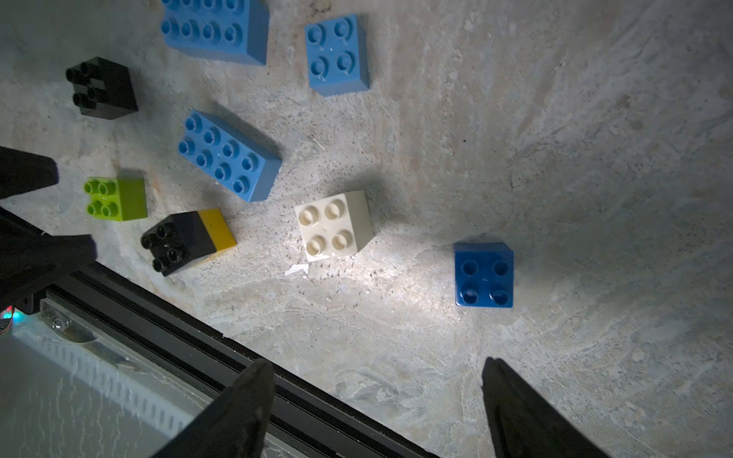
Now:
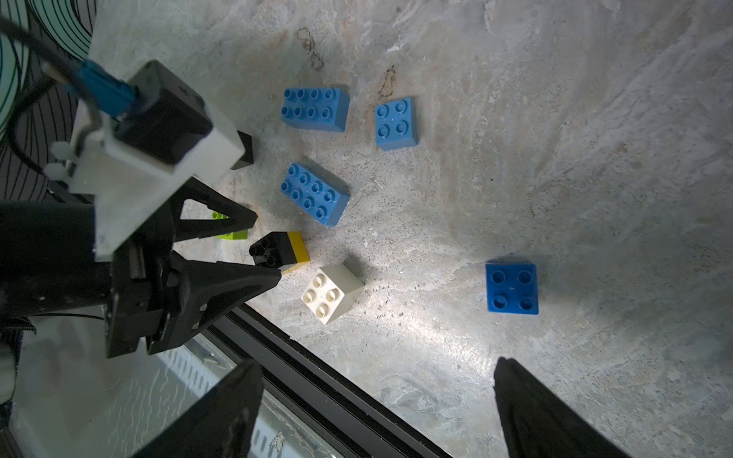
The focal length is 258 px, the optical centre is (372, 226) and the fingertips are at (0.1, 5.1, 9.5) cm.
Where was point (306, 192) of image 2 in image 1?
[217, 156]
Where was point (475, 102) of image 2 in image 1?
[446, 27]
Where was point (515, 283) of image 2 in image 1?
[489, 274]
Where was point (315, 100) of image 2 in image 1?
[211, 12]
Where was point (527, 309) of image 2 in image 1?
[501, 303]
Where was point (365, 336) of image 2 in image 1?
[314, 331]
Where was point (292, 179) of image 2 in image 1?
[194, 137]
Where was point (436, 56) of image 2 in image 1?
out of view
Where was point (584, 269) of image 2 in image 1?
[563, 250]
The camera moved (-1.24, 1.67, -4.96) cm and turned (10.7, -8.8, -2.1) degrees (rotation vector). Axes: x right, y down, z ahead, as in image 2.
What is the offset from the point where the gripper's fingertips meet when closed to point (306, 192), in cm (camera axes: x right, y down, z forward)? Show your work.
In image 1: (217, 156)
Lens distortion: small
Without the rotation = (217, 156) rotated by (-10.7, 8.8, 2.1) degrees = (272, 205)
Shift in x = 272 - 306 = -34 px
Pixels from centre = 272 - 372 = -100 px
Depth = (focal length * move right - pixels from centre * move ahead) / shift = (258 * (-1.24) - (-100) * (-4.96)) / (-34) = (-319.92 - 496) / (-34) = -815.92 / (-34) = 24.0 cm
Right of the camera ~ -6.2 cm
Down from the camera ~ -2.9 cm
Offset = (right, down, depth) - fingertips = (-6.2, -2.9, 24.0) - (0.1, 5.1, 9.5) = (-6.3, -8.0, 14.5) cm
Between the fingers? no
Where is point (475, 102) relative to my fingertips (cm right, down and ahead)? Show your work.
In image 1: (446, 27)
Lens distortion: small
Without the rotation = (446, 27) rotated by (-10.7, 8.8, 2.1) degrees = (486, 90)
Shift in y = 90 - 102 = -12 px
Pixels from centre = 90 - 226 = -136 px
Depth = (focal length * move down - pixels from centre * move ahead) / shift = (258 * 1.67 - (-136) * (-4.96)) / (-12) = (430.86 - 674.56) / (-12) = -243.7 / (-12) = 20.3 cm
Right of the camera ~ 8.0 cm
Down from the camera ~ -9.1 cm
Offset = (right, down, depth) - fingertips = (8.0, -9.1, 20.3) - (0.1, 5.1, 9.5) = (7.9, -14.2, 10.8) cm
Between the fingers? no
